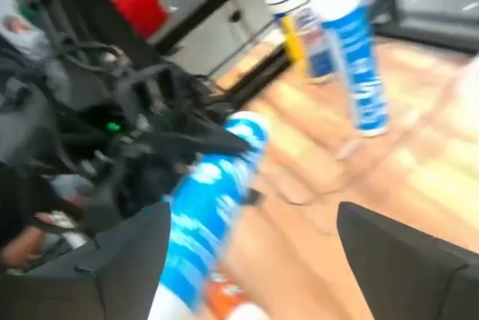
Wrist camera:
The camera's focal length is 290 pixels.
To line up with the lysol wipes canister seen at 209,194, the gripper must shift left.
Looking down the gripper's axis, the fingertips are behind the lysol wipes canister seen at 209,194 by 83 millimetres.
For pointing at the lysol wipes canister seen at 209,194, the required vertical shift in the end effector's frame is down.
